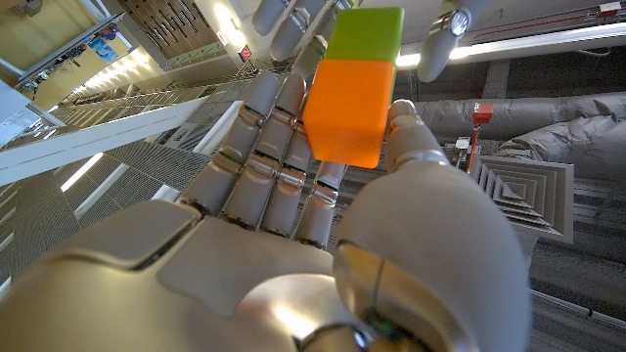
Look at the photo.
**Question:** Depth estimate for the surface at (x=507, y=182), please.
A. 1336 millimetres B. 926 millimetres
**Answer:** A. 1336 millimetres

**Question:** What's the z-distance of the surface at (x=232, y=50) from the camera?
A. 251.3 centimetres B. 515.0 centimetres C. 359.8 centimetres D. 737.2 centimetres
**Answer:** B. 515.0 centimetres

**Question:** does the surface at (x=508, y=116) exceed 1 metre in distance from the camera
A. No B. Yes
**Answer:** B. Yes

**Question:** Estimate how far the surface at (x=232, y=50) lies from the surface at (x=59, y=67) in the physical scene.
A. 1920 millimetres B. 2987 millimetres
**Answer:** B. 2987 millimetres

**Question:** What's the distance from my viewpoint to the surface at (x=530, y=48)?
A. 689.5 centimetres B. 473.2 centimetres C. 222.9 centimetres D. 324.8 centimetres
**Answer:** C. 222.9 centimetres

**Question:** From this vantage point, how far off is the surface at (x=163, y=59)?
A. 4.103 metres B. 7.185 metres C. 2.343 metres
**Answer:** B. 7.185 metres

